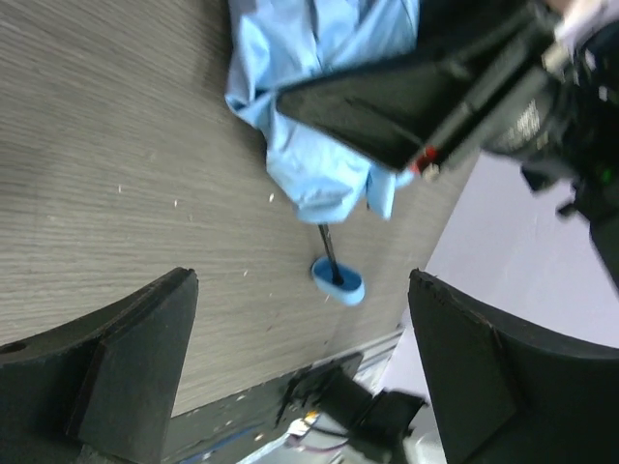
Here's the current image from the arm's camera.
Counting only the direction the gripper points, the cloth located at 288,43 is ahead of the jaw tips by 10 centimetres.
